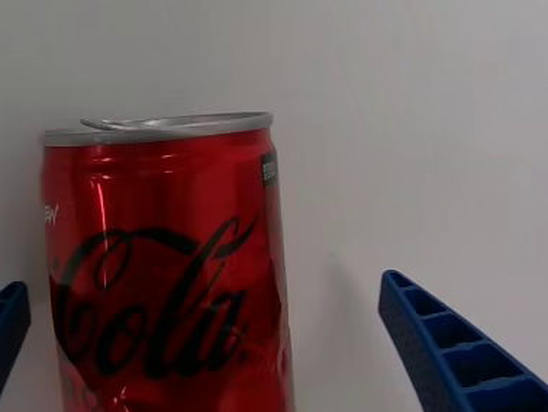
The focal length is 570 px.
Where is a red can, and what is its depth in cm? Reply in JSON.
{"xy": [167, 274], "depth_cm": 10.4}
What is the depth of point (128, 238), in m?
0.104
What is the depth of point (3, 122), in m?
0.143
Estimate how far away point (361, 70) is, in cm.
17.7
